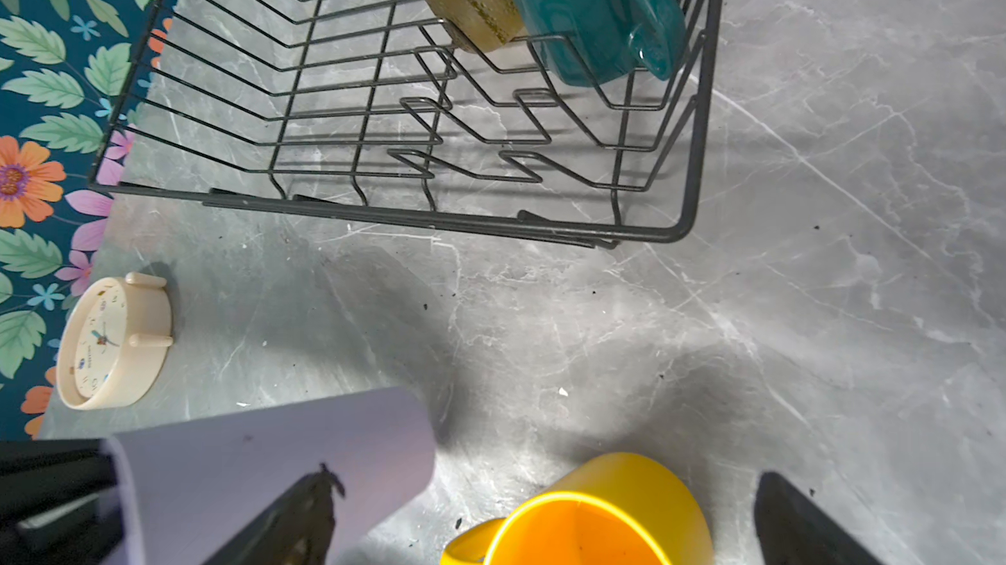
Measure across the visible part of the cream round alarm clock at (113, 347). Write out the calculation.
True size ≈ 12.9 cm
Edges: (109, 277), (117, 406)
Apparent size = √((117 - 109)² + (406 - 277)²) = 129 px
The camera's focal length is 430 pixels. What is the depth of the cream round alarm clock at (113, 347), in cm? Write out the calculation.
Distance = focal length · true size / apparent size = 430 · 12.9 / 129 = 43.0 cm
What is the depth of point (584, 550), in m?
0.234
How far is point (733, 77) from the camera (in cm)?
27.1
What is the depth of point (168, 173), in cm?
52.6
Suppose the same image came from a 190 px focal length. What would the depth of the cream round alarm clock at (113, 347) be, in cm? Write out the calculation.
Distance = focal length · true size / apparent size = 190 · 12.9 / 129 = 19.0 cm
